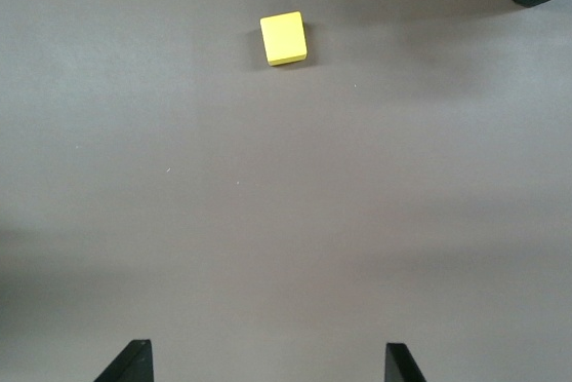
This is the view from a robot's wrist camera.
the yellow block at x=283, y=34 separation from fingertips (mm): 413
